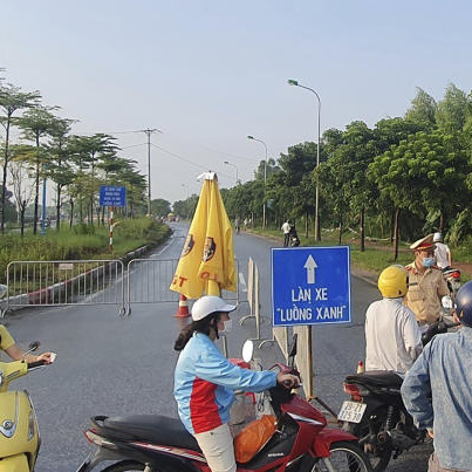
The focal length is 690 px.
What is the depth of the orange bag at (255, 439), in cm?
394.1
